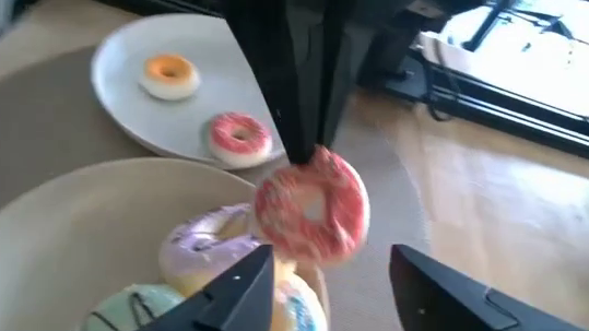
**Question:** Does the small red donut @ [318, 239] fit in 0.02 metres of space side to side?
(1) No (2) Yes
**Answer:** 1

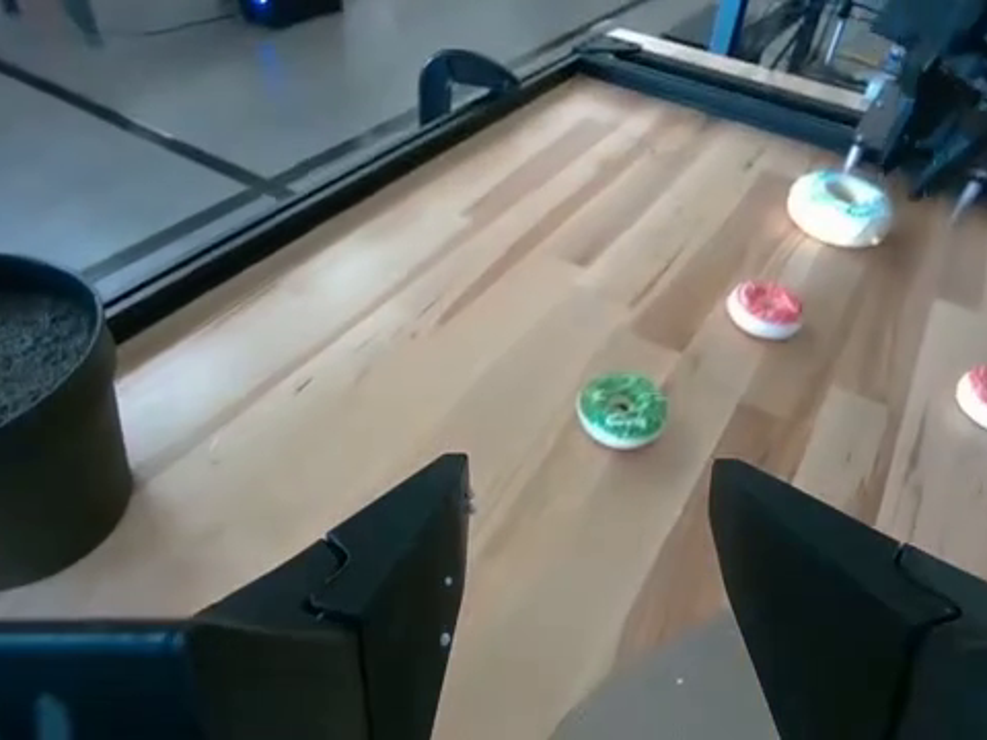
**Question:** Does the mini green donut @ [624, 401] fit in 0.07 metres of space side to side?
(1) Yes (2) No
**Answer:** 1

